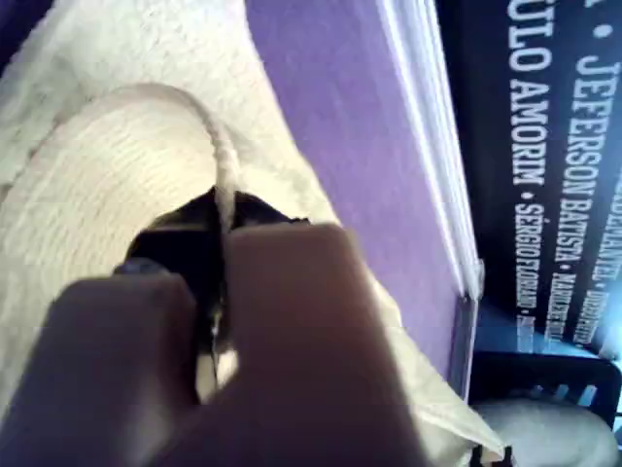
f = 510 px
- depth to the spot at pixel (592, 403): 36.7in
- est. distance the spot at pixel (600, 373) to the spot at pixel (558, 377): 3.2in
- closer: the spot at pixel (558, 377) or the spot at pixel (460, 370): the spot at pixel (460, 370)
